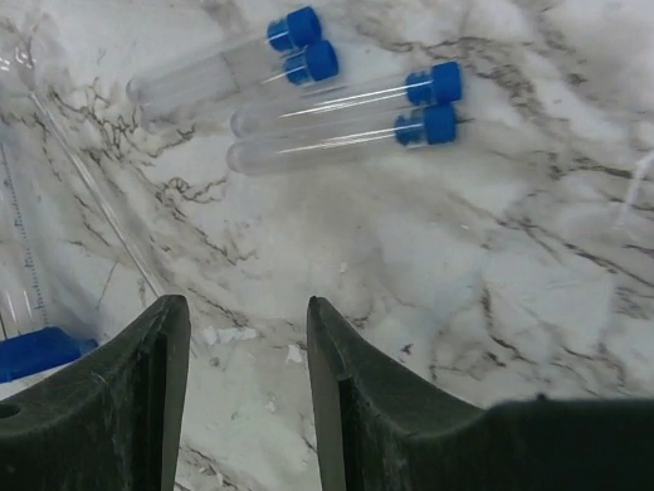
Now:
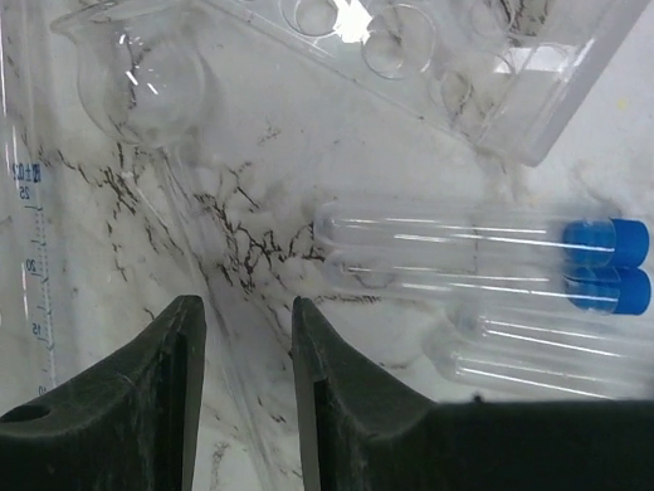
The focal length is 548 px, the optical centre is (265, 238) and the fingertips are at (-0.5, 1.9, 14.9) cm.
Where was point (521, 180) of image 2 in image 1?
[241, 16]
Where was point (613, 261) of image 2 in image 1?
[294, 38]
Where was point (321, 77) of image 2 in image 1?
[113, 8]
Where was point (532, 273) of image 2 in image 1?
[271, 75]
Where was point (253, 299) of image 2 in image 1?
[125, 165]
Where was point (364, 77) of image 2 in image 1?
out of view
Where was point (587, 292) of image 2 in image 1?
[289, 68]
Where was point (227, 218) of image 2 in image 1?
[97, 117]
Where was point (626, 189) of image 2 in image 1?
out of view
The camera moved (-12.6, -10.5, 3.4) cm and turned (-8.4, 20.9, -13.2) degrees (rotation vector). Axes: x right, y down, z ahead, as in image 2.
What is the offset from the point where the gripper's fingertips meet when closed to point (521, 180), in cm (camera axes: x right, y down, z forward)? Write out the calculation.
Same point in image 1: (241, 16)
Lens distortion: small
Without the rotation = (241, 16) rotated by (8.4, -20.9, 13.2) degrees = (91, -130)
Shift in x = 91 - 521 = -430 px
Pixels from centre = 91 - 265 = -174 px
Depth = (focal length × move right - pixels from centre × move ahead) / shift = (548 × (-12.6) - (-174) × 3.4) / (-430) = (-6904.8 - (-591.6)) / (-430) = -6313.2 / (-430) = 14.7 cm
Right of the camera = (x - centre x) × depth / focal length = (521 - 265) × 14.7 / 548 = 6.9 cm
Down from the camera = (y - centre y) × depth / focal length = (180 - 238) × 14.7 / 548 = -1.6 cm
Offset = (right, down, depth) - fingertips = (6.9, -1.6, 14.7) - (-0.5, 1.9, 14.9) = (7.4, -3.5, -0.2) cm
Would closing now pinch that exact spot? no
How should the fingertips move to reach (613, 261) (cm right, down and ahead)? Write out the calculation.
Same point in image 1: (294, 38)
Lens distortion: small
Without the rotation = (294, 38) rotated by (8.4, -20.9, 13.2) degrees = (146, -79)
Shift in x = 146 - 613 = -467 px
Pixels from centre = 146 - 265 = -119 px
Depth = (focal length × move right - pixels from centre × move ahead) / shift = (548 × (-12.6) - (-119) × 3.4) / (-467) = (-6904.8 - (-404.6)) / (-467) = -6500.2 / (-467) = 13.9 cm
Right of the camera = (x - centre x) × depth / focal length = (613 - 265) × 13.9 / 548 = 8.8 cm
Down from the camera = (y - centre y) × depth / focal length = (261 - 238) × 13.9 / 548 = 0.6 cm
Offset = (right, down, depth) - fingertips = (8.8, 0.6, 13.9) - (-0.5, 1.9, 14.9) = (9.3, -1.3, -1.0) cm
Would closing now pinch that exact spot? no
